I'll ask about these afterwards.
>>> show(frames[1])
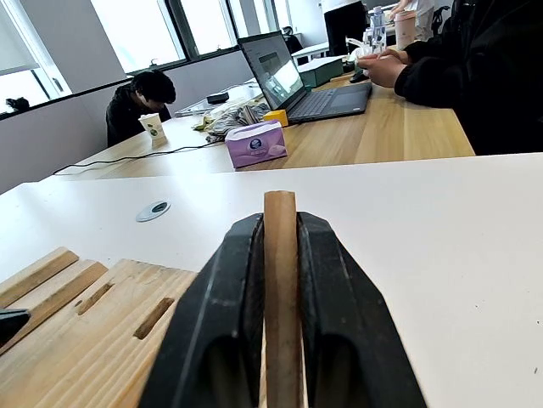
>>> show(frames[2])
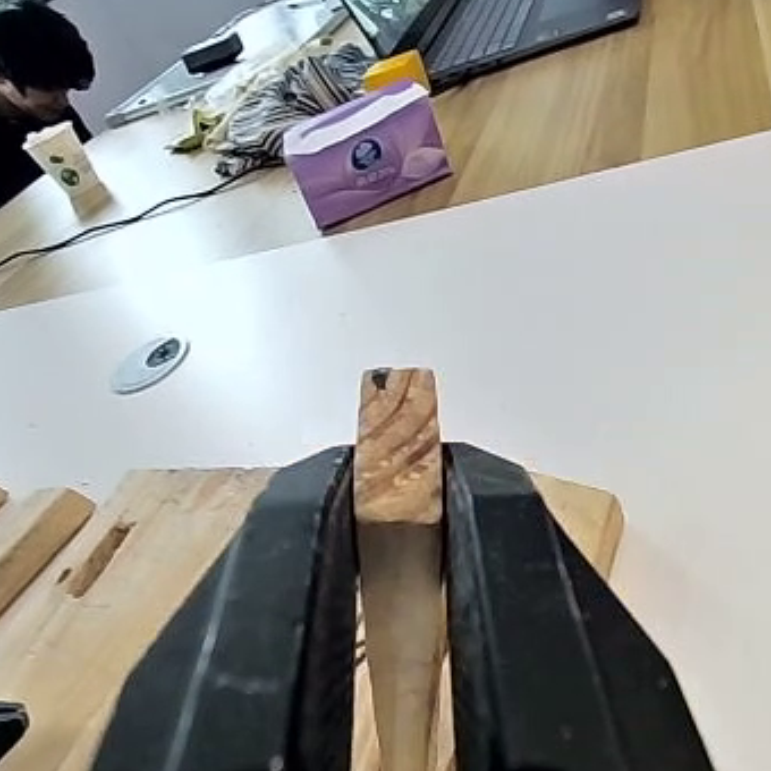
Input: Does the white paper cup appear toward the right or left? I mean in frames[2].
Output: left
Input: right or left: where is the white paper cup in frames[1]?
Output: right
